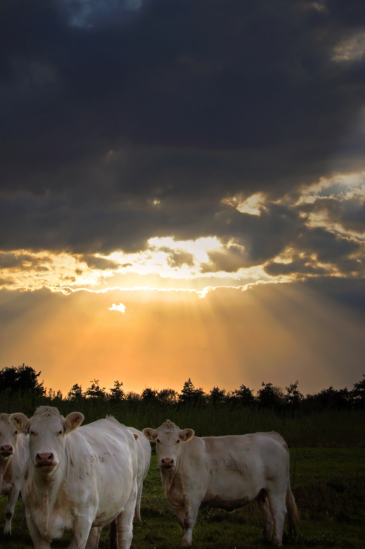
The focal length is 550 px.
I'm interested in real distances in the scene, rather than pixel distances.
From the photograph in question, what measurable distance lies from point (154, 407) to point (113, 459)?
23663mm

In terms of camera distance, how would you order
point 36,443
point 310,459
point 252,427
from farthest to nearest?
1. point 252,427
2. point 310,459
3. point 36,443

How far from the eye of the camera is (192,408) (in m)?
31.7

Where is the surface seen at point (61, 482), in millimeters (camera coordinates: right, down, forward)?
(-1354, 2327, 6161)

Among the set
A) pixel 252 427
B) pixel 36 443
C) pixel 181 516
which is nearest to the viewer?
pixel 36 443

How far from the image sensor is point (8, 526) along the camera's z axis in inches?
377

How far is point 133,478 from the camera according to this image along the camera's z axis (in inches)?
311

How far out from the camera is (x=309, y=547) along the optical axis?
10002 millimetres

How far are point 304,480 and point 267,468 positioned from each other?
726 centimetres

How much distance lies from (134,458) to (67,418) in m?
2.05

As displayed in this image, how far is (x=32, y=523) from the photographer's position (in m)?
6.12

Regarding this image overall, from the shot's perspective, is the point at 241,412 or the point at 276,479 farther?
the point at 241,412

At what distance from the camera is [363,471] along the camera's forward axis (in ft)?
65.0

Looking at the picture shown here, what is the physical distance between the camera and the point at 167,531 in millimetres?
10873

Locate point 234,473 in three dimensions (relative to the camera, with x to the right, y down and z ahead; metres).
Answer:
(0.97, 3.74, 10.52)

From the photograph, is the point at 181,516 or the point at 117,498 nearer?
the point at 117,498

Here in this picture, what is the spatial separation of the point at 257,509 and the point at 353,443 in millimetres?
21814

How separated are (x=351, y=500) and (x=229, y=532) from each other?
16.3 ft

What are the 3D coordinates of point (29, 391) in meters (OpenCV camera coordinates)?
(-7.79, 5.99, 27.73)

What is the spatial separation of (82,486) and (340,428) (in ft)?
105

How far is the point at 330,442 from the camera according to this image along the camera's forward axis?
110 feet

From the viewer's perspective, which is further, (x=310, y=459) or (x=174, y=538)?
(x=310, y=459)

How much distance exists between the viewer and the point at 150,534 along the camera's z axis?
403 inches
